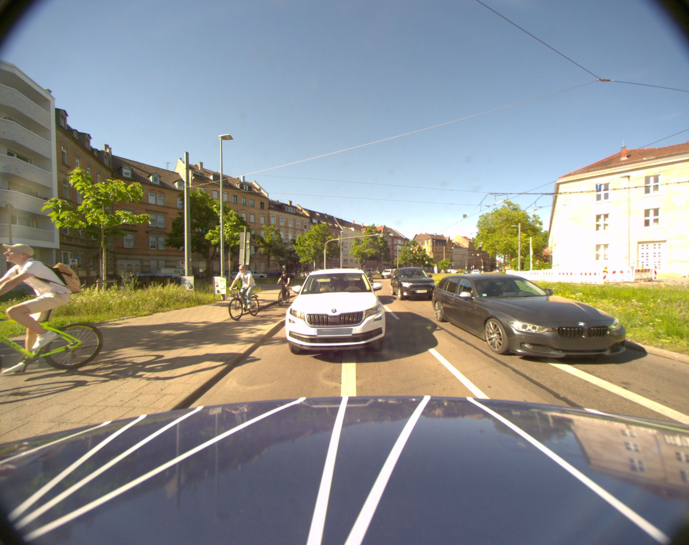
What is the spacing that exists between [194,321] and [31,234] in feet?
86.5

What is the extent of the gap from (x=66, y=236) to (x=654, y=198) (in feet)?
203

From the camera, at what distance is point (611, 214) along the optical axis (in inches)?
1098

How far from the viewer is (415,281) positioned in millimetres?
12000

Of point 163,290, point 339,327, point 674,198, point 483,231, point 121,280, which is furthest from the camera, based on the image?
point 483,231

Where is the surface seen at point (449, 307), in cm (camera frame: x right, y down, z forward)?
(266, 82, 622)

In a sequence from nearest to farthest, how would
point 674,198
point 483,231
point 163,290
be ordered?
point 163,290 < point 674,198 < point 483,231

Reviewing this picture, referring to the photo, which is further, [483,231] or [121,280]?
[483,231]

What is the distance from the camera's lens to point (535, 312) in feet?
13.8

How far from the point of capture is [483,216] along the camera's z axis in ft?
205

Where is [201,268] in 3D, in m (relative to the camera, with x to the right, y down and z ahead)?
(-26.85, -1.18, 45.06)

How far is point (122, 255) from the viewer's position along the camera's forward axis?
119ft

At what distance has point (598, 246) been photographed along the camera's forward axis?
95.0 feet

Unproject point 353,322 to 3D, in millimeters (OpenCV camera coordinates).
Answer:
(134, 778, 3972)

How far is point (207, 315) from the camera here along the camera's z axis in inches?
353

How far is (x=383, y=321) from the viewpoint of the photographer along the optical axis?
4400 millimetres

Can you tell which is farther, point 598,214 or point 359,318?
point 598,214

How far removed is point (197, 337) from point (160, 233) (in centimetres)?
4377

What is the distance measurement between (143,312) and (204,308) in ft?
7.50

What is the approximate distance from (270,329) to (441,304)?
486 cm

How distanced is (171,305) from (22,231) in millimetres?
22881

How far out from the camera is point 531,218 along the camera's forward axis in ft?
184
